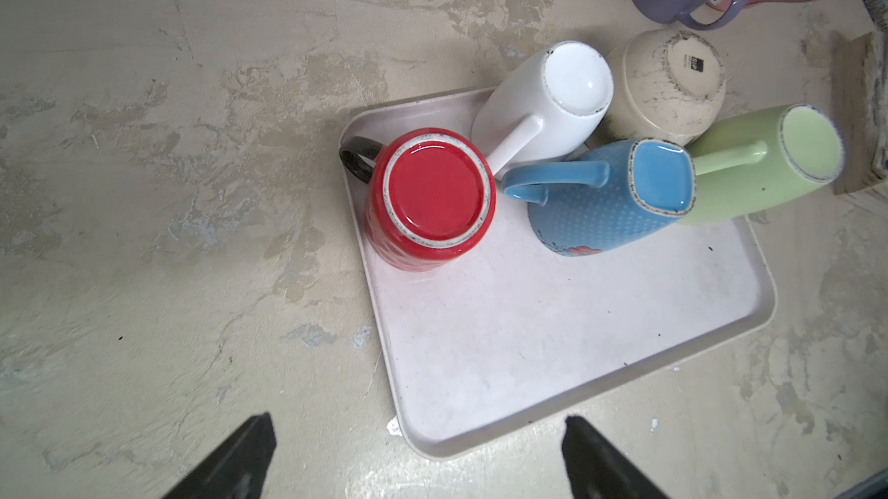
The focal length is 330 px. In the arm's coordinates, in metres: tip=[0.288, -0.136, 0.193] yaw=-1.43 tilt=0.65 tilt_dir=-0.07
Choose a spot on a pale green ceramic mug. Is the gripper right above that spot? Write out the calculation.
Pale green ceramic mug: at (769, 154)
Where the gripper would land: (387, 320)
Offset right in the image ~ 0.266 m
Offset up in the image ~ 0.113 m
Image right, in the arm's axes = (cos(yaw), sin(yaw)) = (cos(-1.43), sin(-1.43)) = (0.140, -0.990)
Image up, in the arm's axes = (-sin(yaw), cos(yaw)) = (0.990, 0.140)
Move = offset right * image right + offset up * image up = 0.266 * (0.140, -0.990) + 0.113 * (0.990, 0.140) = (0.149, -0.248) m
Goal = tip + move = (0.288, -0.136) + (0.149, -0.248) = (0.437, -0.384) m
Length of the move = sqrt(0.149**2 + (-0.248)**2) = 0.289 m
Lined up (within 0.02 m)? 0.289 >= 0.02, so no
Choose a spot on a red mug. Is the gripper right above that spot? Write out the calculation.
Red mug: at (431, 187)
Where the gripper would land: (387, 320)
Offset right in the image ~ 0.020 m
Offset up in the image ~ 0.082 m
Image right, in the arm's axes = (cos(yaw), sin(yaw)) = (cos(-1.43), sin(-1.43)) = (0.140, -0.990)
Image up, in the arm's axes = (-sin(yaw), cos(yaw)) = (0.990, 0.140)
Move = offset right * image right + offset up * image up = 0.020 * (0.140, -0.990) + 0.082 * (0.990, 0.140) = (0.084, -0.008) m
Goal = tip + move = (0.288, -0.136) + (0.084, -0.008) = (0.372, -0.144) m
Length of the move = sqrt(0.084**2 + (-0.008)**2) = 0.084 m
Lined up (within 0.02 m)? 0.084 >= 0.02, so no
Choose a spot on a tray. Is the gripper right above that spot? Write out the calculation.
Tray: at (520, 329)
Where the gripper would land: (387, 320)
Offset right in the image ~ 0.113 m
Offset up in the image ~ -0.009 m
Image right, in the arm's axes = (cos(yaw), sin(yaw)) = (cos(-1.43), sin(-1.43)) = (0.140, -0.990)
Image up, in the arm's axes = (-sin(yaw), cos(yaw)) = (0.990, 0.140)
Move = offset right * image right + offset up * image up = 0.113 * (0.140, -0.990) + (-0.009) * (0.990, 0.140) = (0.007, -0.113) m
Goal = tip + move = (0.288, -0.136) + (0.007, -0.113) = (0.295, -0.249) m
Length of the move = sqrt(0.007**2 + (-0.113)**2) = 0.113 m
Lined up (within 0.02 m)? 0.113 >= 0.02, so no
